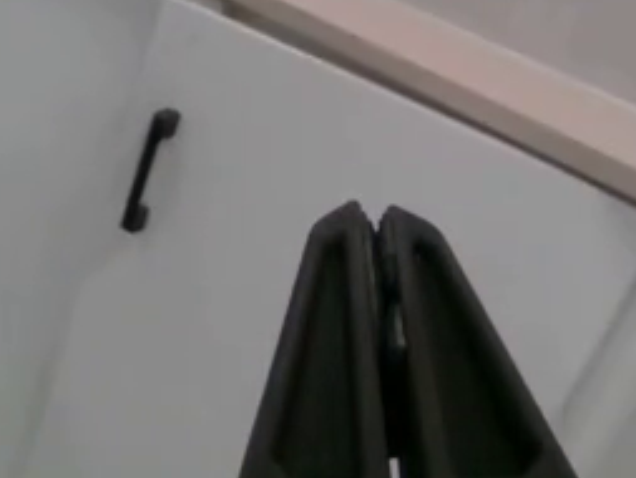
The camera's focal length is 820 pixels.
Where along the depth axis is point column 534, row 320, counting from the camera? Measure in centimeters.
About 57.7 centimeters
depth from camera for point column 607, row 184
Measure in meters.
About 0.552 meters
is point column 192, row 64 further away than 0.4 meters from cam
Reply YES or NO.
YES
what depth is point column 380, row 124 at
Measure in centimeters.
About 64.2 centimeters
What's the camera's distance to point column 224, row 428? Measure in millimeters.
About 748 millimeters
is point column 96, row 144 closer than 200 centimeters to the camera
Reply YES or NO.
YES
